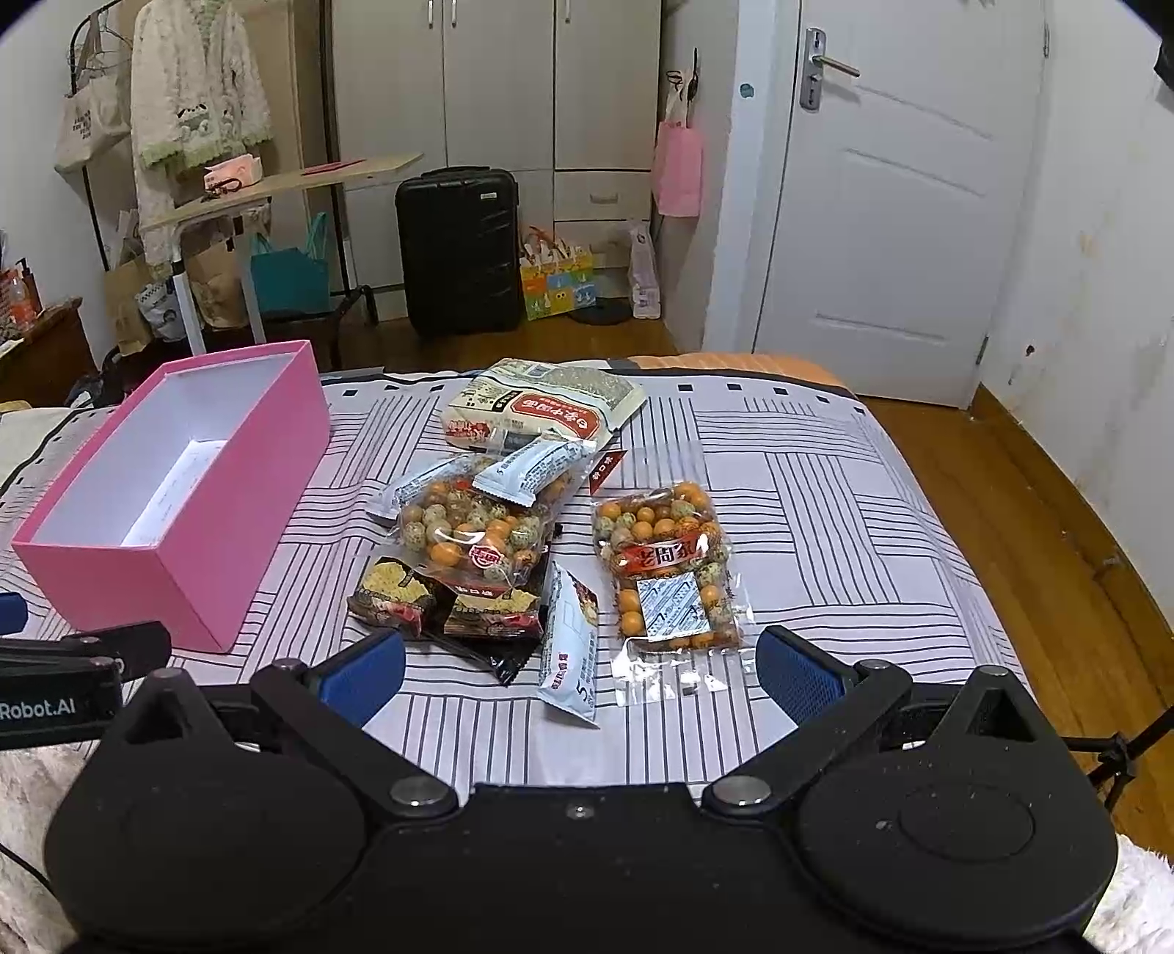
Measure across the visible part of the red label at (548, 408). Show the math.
Physical size ≈ 7.3 cm
Opposite edges: (520, 396), (598, 429)
Apparent size = √((598 − 520)² + (429 − 396)²) = 85 px
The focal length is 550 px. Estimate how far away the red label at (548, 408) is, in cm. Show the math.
Depth = focal length × physical size / apparent size = 550 × 7.3 / 85 = 47.2 cm
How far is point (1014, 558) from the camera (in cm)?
96.8
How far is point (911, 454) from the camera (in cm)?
123.4
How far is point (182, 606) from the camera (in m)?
0.271
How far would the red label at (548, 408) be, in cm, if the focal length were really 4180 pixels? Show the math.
Depth = focal length × physical size / apparent size = 4180 × 7.3 / 85 = 359.0 cm
